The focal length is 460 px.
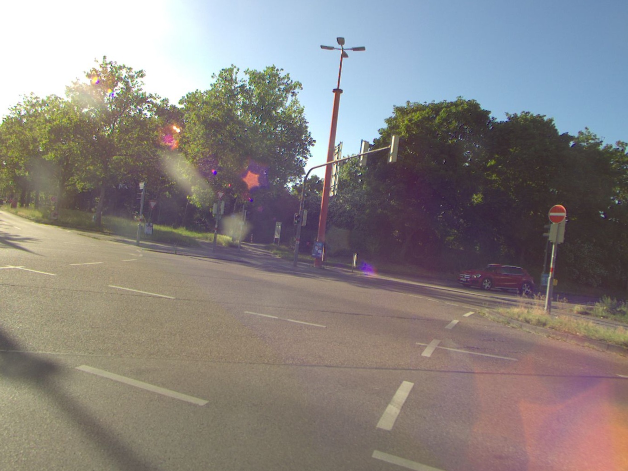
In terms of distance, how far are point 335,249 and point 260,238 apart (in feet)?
40.6

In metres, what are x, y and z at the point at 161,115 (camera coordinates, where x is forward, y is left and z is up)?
(53.00, 18.04, 13.63)

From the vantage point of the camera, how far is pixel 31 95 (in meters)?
59.9

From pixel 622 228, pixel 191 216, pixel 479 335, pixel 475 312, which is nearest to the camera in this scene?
pixel 479 335

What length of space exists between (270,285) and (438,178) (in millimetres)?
21243

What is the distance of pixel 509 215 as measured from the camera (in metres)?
34.6

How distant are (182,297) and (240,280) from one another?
15.4 feet

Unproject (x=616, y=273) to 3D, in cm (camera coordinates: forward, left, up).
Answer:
(4304, -2734, -325)

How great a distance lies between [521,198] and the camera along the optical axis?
3499 centimetres

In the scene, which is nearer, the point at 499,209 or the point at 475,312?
the point at 475,312

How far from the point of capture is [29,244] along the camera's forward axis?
53.6 feet

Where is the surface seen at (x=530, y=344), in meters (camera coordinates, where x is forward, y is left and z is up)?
(8.72, -4.00, -1.94)

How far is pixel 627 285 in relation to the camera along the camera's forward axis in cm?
4130

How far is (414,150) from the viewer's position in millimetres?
32756

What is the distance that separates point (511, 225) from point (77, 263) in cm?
3251

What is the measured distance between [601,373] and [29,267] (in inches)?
429

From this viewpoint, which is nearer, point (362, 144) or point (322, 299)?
point (322, 299)

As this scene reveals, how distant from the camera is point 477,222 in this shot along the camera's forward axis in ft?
114

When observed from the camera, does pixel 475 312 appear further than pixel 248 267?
No

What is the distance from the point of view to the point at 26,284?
7580 mm

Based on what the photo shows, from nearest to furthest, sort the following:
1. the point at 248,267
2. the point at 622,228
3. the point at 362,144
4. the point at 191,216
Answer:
the point at 248,267, the point at 362,144, the point at 622,228, the point at 191,216

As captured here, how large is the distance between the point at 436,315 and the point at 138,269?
796 centimetres

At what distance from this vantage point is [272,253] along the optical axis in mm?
37293
